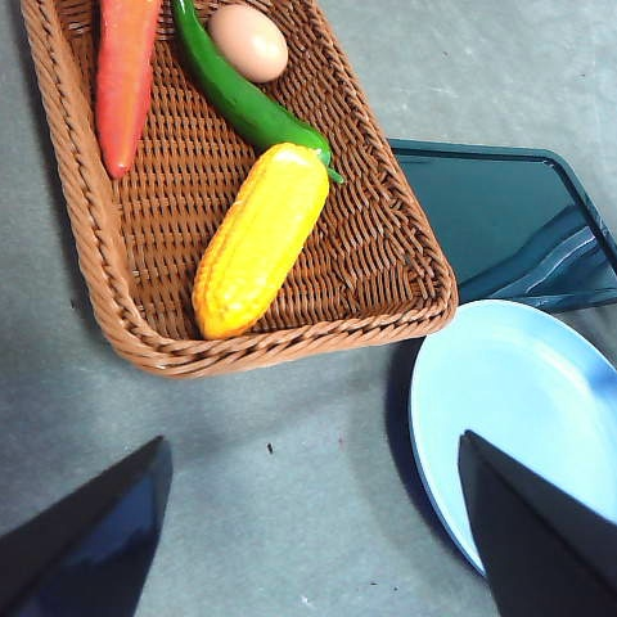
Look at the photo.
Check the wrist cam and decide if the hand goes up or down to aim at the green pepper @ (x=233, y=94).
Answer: up
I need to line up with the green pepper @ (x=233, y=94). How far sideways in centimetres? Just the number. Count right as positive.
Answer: -5.5
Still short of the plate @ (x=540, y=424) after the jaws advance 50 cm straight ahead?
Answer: no
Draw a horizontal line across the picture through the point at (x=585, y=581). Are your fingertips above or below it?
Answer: above
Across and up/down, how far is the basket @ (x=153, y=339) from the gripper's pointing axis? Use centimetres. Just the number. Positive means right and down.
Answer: -6.7, 2.4
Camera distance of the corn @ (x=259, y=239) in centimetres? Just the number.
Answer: 30.4
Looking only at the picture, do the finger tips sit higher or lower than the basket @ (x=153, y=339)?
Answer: lower
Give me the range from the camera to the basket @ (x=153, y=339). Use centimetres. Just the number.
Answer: 23.7
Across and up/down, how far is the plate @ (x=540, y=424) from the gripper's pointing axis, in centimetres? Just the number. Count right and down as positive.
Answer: 15.1, 14.3
